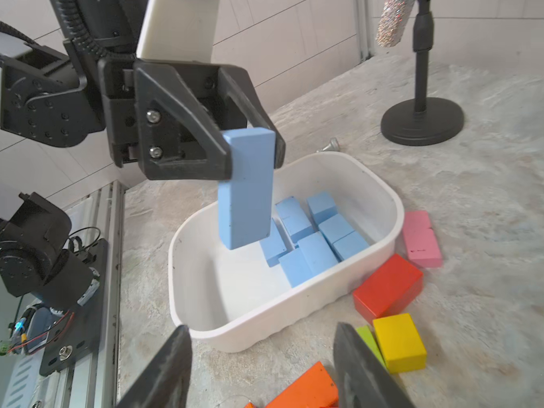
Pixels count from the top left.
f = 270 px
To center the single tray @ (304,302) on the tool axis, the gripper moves 38 mm right and 118 mm down.
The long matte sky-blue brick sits 71 mm from the gripper's fingertips.
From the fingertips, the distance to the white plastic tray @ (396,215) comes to 210 mm.
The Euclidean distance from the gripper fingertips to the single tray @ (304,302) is 169 mm.
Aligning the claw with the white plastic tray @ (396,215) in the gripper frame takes 127 mm right and 55 mm down.
